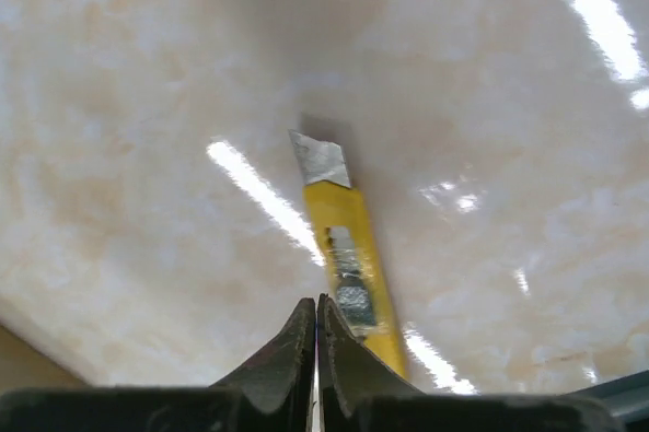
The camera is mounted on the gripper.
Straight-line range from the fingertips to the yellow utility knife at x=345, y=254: 2.9 cm.
